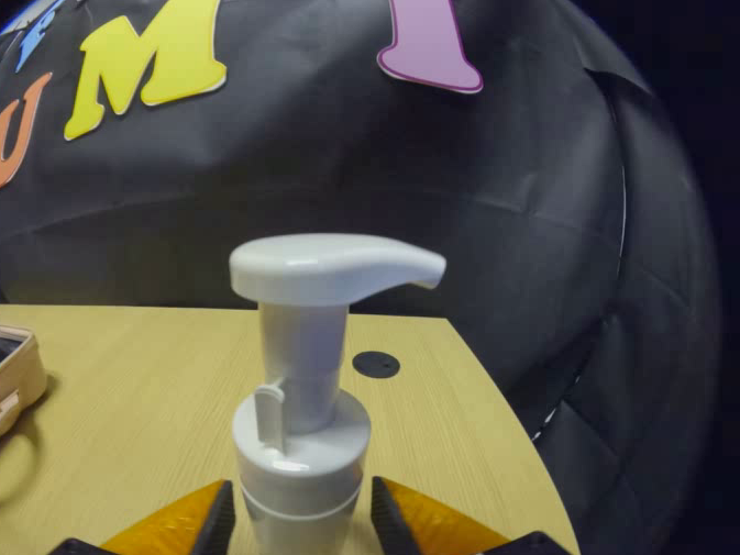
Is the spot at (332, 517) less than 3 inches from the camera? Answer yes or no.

No

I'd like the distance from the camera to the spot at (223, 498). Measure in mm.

I'd estimate 104 millimetres.

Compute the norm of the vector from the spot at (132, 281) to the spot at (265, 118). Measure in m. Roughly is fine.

Best guess: 0.42 metres.

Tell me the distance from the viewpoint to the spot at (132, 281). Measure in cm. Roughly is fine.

It's about 58 centimetres away.

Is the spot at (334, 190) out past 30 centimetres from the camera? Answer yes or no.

Yes

